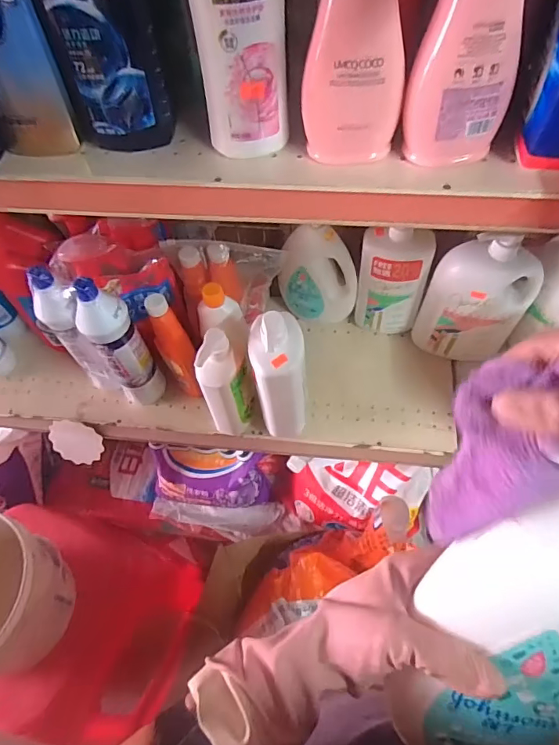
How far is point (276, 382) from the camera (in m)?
0.637
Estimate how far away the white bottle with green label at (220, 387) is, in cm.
69.7
